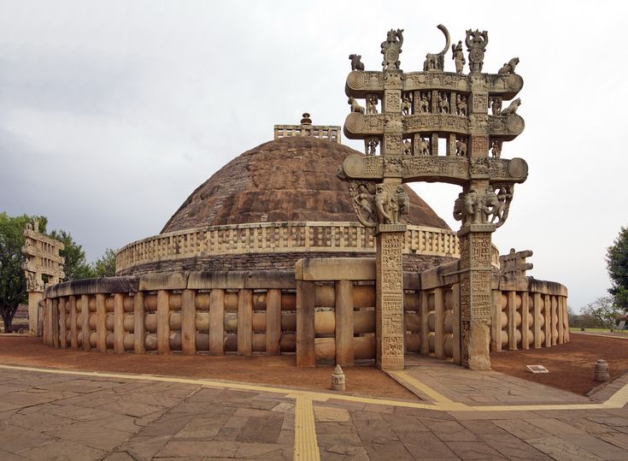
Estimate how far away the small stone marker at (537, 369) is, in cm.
835.2
